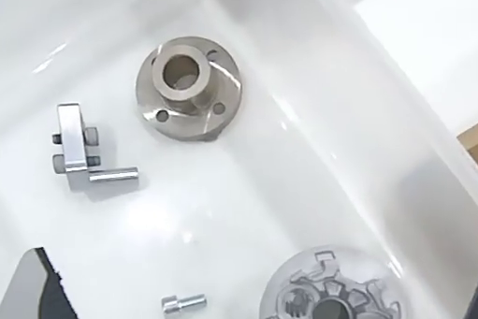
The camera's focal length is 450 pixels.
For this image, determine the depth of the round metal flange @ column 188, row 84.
About 9.3 inches.
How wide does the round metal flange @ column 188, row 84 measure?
About 2.2 inches.
